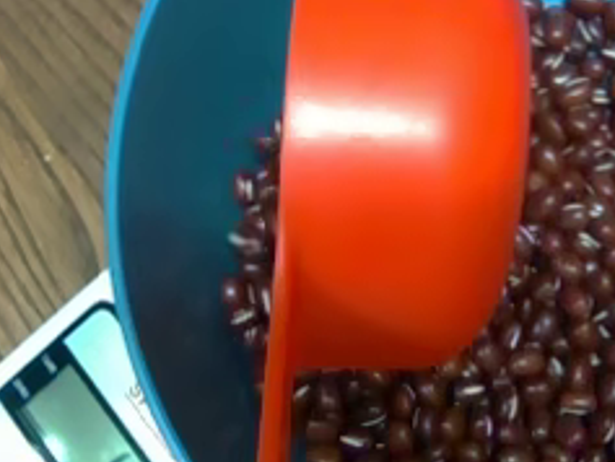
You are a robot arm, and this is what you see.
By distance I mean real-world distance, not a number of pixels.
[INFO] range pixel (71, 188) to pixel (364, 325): 161 millimeters.
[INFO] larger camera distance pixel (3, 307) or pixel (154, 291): Pixel (3, 307).
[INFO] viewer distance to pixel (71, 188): 248 millimeters.
